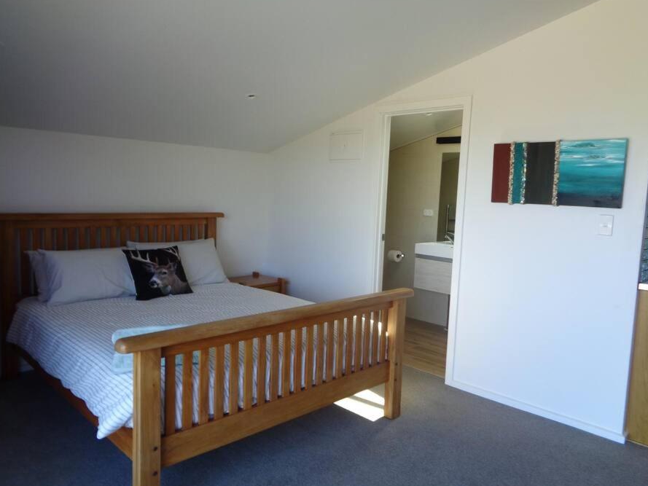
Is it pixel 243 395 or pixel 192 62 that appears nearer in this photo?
pixel 243 395

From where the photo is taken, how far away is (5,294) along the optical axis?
10.2 ft

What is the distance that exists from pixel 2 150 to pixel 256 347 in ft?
7.19

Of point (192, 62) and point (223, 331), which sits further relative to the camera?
point (192, 62)

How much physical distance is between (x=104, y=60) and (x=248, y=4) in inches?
33.9

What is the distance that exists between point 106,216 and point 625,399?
3498mm

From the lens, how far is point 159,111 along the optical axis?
330 cm

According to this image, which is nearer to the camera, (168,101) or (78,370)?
(78,370)

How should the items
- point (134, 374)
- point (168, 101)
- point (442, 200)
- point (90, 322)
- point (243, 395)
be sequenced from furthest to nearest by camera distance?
1. point (442, 200)
2. point (168, 101)
3. point (90, 322)
4. point (243, 395)
5. point (134, 374)

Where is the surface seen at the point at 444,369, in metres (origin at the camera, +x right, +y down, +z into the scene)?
(0.90, 0.95, 3.67)

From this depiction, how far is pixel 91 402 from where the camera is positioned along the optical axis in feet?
6.80

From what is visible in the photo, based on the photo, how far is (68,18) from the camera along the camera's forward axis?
217 cm

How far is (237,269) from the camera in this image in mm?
4597

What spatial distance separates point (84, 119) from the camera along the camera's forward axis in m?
3.22

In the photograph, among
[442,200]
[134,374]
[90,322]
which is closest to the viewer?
[134,374]

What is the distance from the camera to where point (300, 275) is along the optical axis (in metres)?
4.51

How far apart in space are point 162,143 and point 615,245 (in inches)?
127

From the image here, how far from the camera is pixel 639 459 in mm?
2532

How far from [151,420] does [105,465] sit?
0.72m

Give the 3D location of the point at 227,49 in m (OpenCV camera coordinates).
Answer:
(-0.52, -1.05, 2.65)

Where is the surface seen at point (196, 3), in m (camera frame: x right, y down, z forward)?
(-0.57, -1.08, 2.21)

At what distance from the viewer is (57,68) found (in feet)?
8.43

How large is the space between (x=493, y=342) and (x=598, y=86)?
5.38 ft
